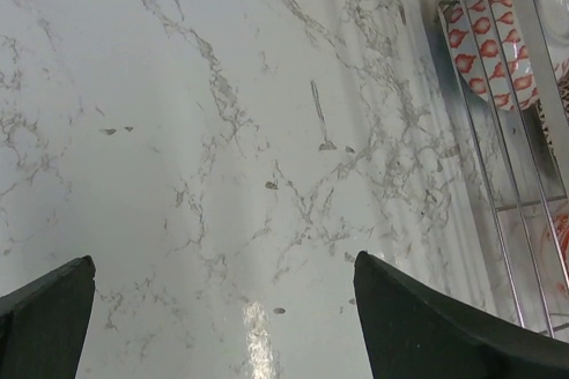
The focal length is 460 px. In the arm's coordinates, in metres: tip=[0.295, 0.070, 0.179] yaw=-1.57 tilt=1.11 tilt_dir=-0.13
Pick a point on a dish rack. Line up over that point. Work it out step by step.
Dish rack: pixel (540, 185)
Where the gripper would land: (160, 288)
Gap right in the image ≈ 0.267 m
Gap up in the image ≈ 0.073 m
Image right, in the arm's axes = (cos(yaw), sin(yaw)) = (cos(-1.57), sin(-1.57)) = (0.001, -1.000)
Image up, in the arm's axes = (-sin(yaw), cos(yaw)) = (1.000, 0.001)
Move = gap right × image right + gap up × image up = 0.267 × (0.001, -1.000) + 0.073 × (1.000, 0.001) = (0.073, -0.267) m
New position = tip + move = (0.295, 0.070) + (0.073, -0.267) = (0.368, -0.197) m
Distance to move = √(0.073² + (-0.267)²) = 0.277 m
Lined up already (within 0.02 m)? 0.277 ≥ 0.02, so no
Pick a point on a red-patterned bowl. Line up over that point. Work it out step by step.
Red-patterned bowl: pixel (561, 17)
Where the gripper would land: (160, 288)
Gap right in the image ≈ 0.307 m
Gap up in the image ≈ 0.214 m
Image right, in the arm's axes = (cos(yaw), sin(yaw)) = (cos(-1.57), sin(-1.57)) = (0.001, -1.000)
Image up, in the arm's axes = (-sin(yaw), cos(yaw)) = (1.000, 0.001)
Move = gap right × image right + gap up × image up = 0.307 × (0.001, -1.000) + 0.214 × (1.000, 0.001) = (0.214, -0.307) m
New position = tip + move = (0.295, 0.070) + (0.214, -0.307) = (0.509, -0.237) m
Distance to move = √(0.214² + (-0.307)²) = 0.374 m
Lined up already (within 0.02 m)? 0.374 ≥ 0.02, so no
